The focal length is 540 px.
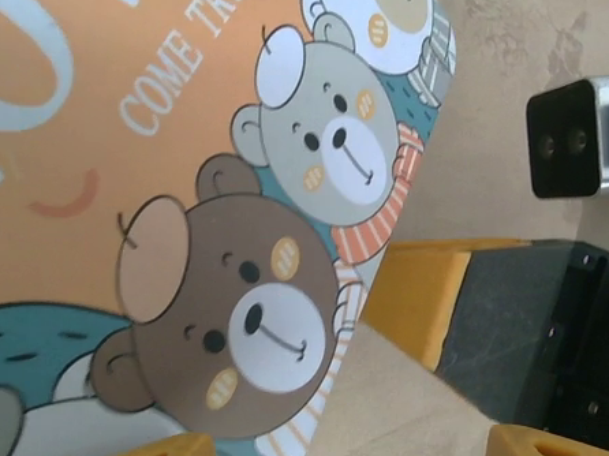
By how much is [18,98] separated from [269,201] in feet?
0.160

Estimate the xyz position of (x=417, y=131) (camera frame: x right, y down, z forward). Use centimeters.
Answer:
(3.2, -2.7, 15.1)

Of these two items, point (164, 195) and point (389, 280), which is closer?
point (164, 195)

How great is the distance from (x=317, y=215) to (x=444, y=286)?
5.0cm

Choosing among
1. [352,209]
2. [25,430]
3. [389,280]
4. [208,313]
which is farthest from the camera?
[389,280]

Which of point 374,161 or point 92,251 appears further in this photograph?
point 374,161

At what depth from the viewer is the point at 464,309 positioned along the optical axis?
0.499ft

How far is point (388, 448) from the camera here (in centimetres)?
24.4

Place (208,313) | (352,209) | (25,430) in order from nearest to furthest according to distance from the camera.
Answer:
(25,430), (208,313), (352,209)

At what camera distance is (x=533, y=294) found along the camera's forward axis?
0.520ft

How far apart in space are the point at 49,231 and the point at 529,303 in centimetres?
13.2

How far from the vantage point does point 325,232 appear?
12.5cm

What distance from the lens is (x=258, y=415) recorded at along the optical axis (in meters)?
0.108

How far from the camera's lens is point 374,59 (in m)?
0.140

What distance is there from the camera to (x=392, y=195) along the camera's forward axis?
0.465 feet

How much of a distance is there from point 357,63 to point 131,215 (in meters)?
0.071

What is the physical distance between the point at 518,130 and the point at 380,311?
0.227 m

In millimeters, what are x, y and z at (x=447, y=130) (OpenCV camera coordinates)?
(77, -52, 287)

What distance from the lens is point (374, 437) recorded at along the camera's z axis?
0.780 feet

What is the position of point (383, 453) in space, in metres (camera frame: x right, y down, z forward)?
(0.036, 0.105, 0.241)

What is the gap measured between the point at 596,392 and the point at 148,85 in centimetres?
14.7

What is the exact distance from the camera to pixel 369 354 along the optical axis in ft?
0.779

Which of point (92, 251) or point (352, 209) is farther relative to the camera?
point (352, 209)
